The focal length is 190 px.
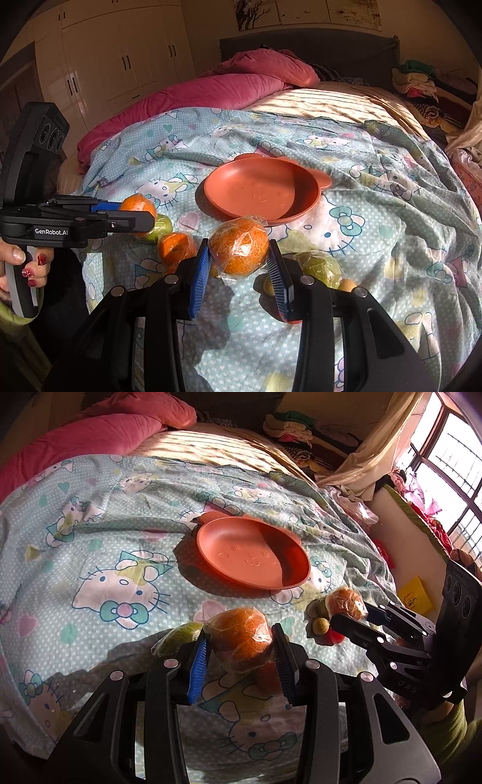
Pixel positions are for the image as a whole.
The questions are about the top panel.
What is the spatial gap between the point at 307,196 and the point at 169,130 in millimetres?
396

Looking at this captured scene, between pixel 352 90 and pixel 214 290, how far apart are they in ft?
4.309

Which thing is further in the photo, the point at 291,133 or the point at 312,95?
the point at 312,95

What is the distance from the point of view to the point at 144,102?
0.545 meters

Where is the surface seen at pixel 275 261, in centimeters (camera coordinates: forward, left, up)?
(9.6, -2.0, -3.4)

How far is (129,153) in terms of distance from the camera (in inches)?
14.86

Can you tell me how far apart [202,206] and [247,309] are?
149 millimetres

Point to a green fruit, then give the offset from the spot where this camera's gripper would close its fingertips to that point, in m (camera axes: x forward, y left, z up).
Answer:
(161, 228), offset (0.079, 0.095, 0.001)

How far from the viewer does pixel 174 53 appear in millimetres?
1993

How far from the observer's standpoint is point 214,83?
59.5 cm

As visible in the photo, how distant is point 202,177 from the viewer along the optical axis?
309 millimetres

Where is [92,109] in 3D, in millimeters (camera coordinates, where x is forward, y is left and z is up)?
(1490, 1763, 1080)

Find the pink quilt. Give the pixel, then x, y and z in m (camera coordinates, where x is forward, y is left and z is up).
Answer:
(211,88), at (0.580, 0.102, 0.404)

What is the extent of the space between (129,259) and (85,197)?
0.098 metres

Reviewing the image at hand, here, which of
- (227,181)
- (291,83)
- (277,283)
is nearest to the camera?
(277,283)

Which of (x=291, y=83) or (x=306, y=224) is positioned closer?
(x=306, y=224)

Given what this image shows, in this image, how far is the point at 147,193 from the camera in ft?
0.972

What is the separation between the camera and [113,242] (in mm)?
224

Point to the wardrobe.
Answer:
(127, 51)

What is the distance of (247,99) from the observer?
658mm
